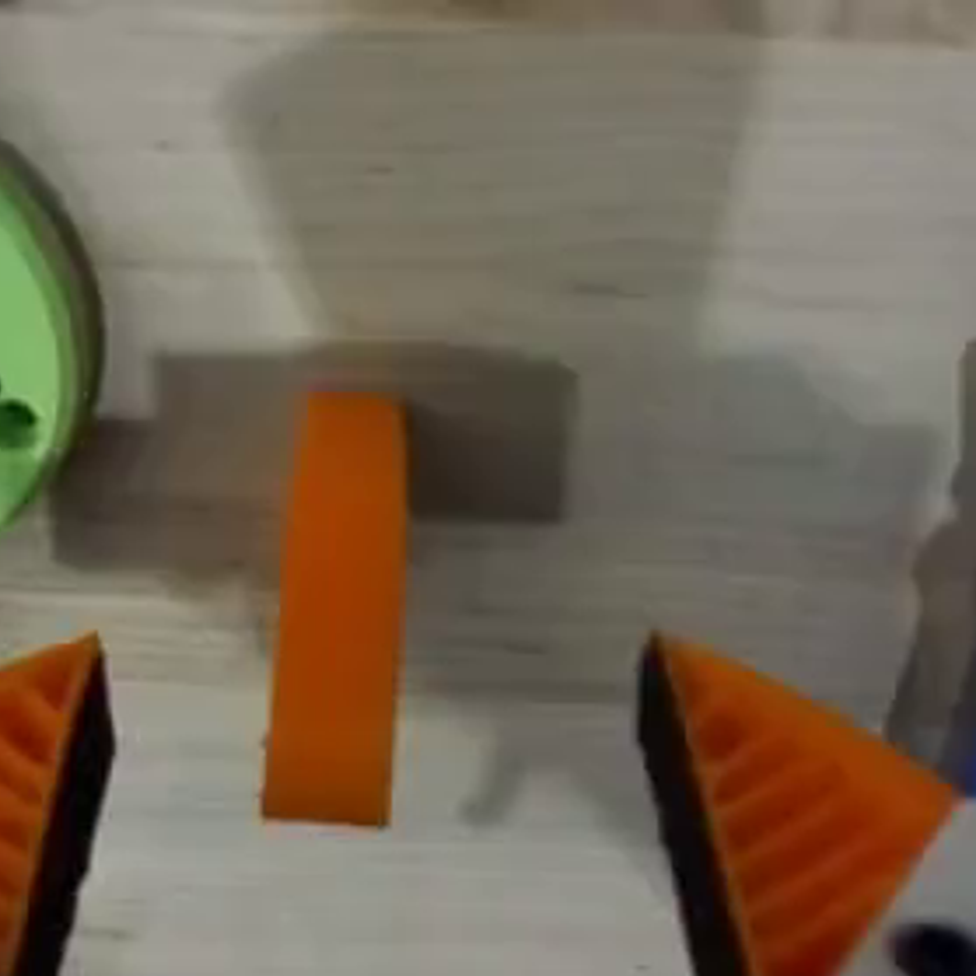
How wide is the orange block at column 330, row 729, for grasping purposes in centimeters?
1.8cm
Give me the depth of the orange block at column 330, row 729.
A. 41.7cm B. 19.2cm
B
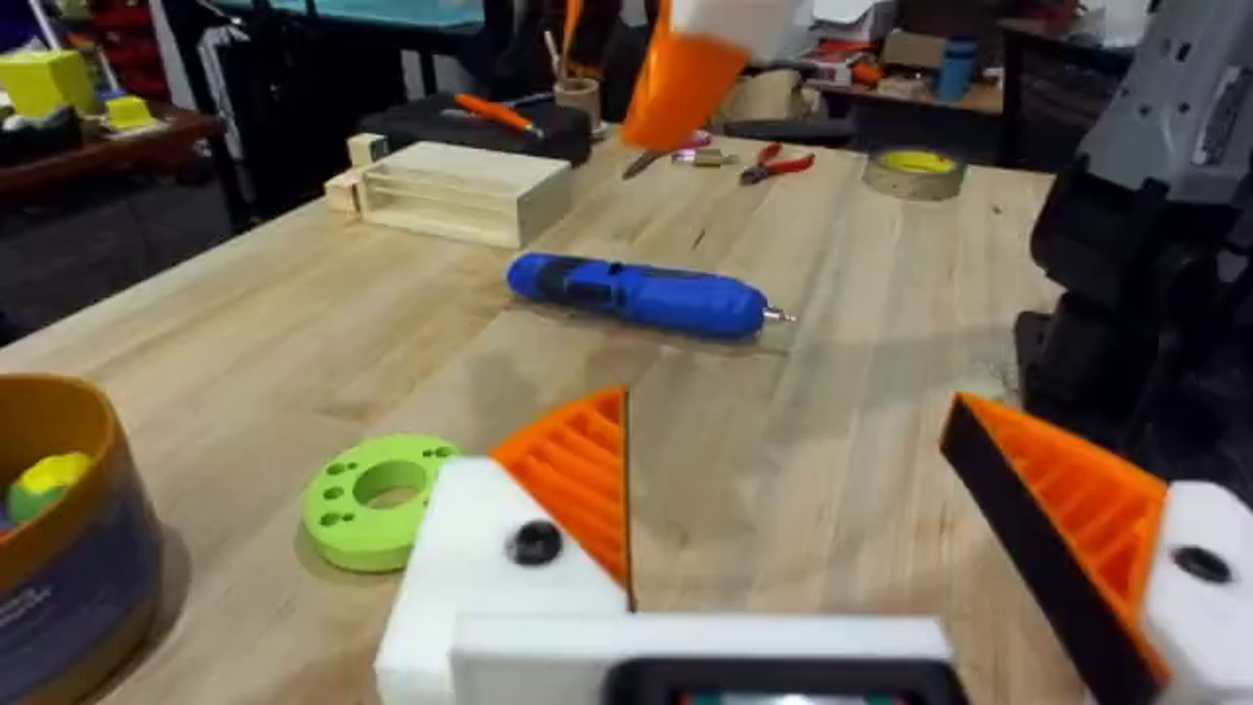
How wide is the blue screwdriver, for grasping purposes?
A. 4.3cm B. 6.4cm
A
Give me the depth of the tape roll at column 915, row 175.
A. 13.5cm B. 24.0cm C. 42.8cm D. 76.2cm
D
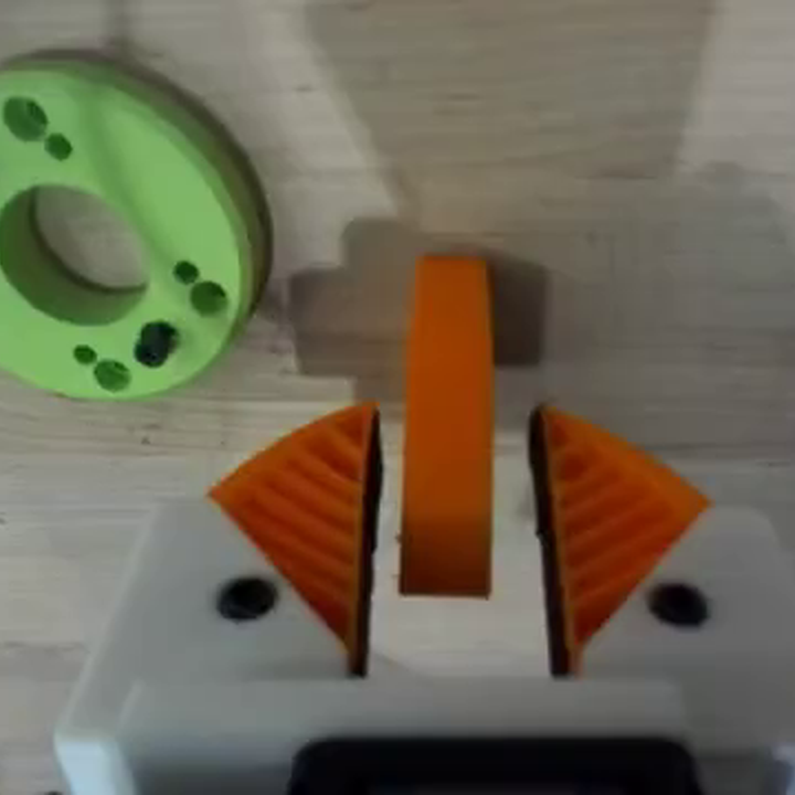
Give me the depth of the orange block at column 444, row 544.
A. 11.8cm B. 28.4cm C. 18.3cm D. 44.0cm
C
